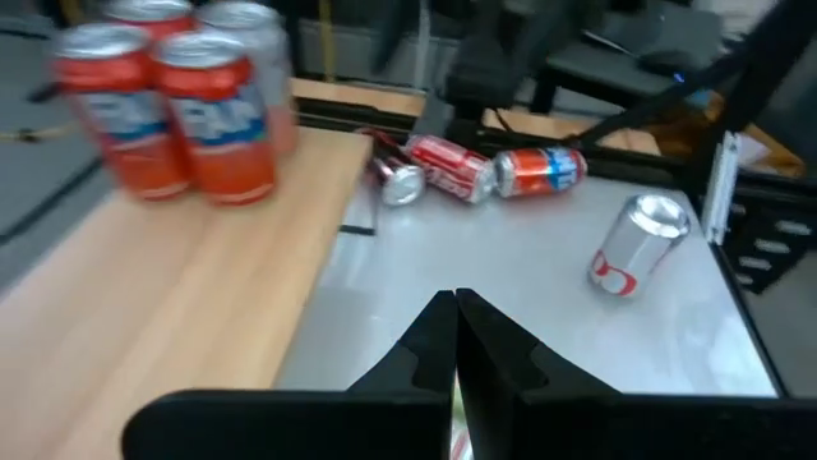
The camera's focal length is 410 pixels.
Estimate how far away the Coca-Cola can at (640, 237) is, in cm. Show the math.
Actual span ≈ 12.1 cm
Opposite edges: (601, 287), (671, 199)
Span in the image = √((671 - 601)² + (287 - 199)²) = 112 px
Depth = focal length × actual span / span in the image = 410 × 12.1 / 112 = 44.3 cm
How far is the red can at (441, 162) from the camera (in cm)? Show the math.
Actual span ≈ 13.7 cm
Opposite edges: (406, 144), (493, 188)
Span in the image = √((493 - 406)² + (188 - 144)²) = 97 px
Depth = focal length × actual span / span in the image = 410 × 13.7 / 97 = 57.9 cm
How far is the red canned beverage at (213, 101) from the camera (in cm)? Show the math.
Actual span ≈ 12.5 cm
Opposite edges: (190, 32), (247, 202)
Span in the image = √((247 - 190)² + (202 - 32)²) = 179 px
Depth = focal length × actual span / span in the image = 410 × 12.5 / 179 = 28.6 cm
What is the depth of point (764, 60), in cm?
51.0
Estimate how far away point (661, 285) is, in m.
0.513
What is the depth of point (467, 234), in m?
0.550
